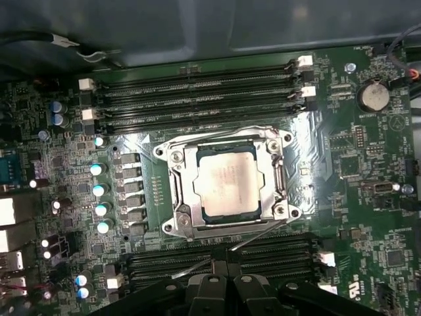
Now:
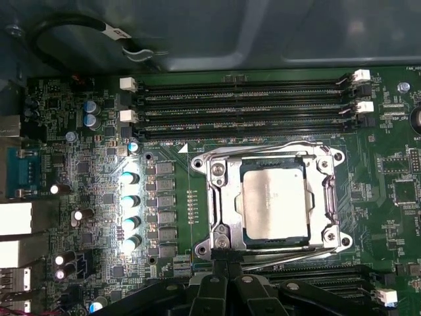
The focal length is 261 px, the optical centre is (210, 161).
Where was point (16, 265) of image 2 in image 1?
[7, 250]
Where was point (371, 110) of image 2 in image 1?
[313, 94]
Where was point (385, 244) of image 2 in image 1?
[331, 213]
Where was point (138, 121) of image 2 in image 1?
[100, 118]
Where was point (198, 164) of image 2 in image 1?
[159, 153]
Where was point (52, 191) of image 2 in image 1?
[32, 186]
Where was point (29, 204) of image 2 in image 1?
[10, 199]
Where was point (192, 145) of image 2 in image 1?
[153, 135]
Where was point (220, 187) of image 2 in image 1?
[179, 172]
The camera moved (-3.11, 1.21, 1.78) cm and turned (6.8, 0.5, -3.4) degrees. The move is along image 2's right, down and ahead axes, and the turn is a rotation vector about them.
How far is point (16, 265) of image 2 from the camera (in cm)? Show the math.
Match in image 1: (7, 250)
Lens distortion: small
Corrected for the turn = (7, 250) rotated by (-6.8, -0.5, 3.4) degrees = (-13, 274)
Parallax in x = -13 − 16 = -29 px
Pixels from centre = -13 − 210 = -223 px
Depth = (focal length × move right − pixels from centre × move ahead) / parallax = (261 × (-3.11) − (-223) × 1.78) / (-29) = (-811.71 − (-396.94)) / (-29) = -414.77 / (-29) = 14.3 cm
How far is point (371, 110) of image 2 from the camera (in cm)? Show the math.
Match in image 1: (313, 94)
Lens distortion: small
Corrected for the turn = (313, 94) rotated by (-6.8, -0.5, 3.4) degrees = (311, 132)
Parallax in x = 311 − 371 = -60 px
Pixels from centre = 311 − 210 = 101 px
Depth = (focal length × move right − pixels from centre × move ahead) / parallax = (261 × (-3.11) − 101 × 1.78) / (-60) = (-811.71 − 179.78) / (-60) = -991.49 / (-60) = 16.5 cm
